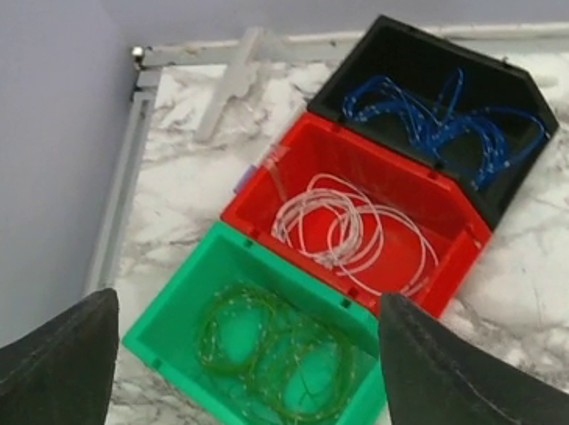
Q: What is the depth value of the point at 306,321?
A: ~50.9 centimetres
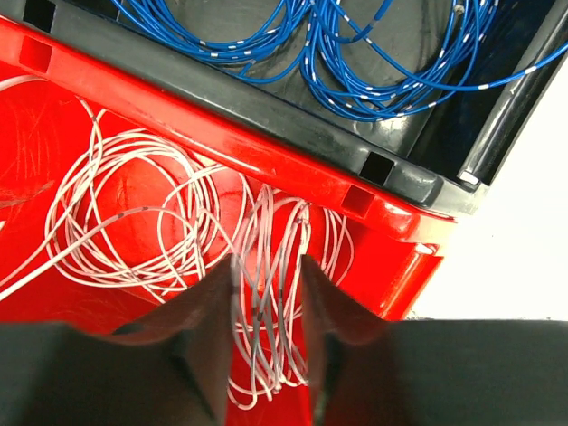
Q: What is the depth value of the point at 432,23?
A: ~15.1 centimetres
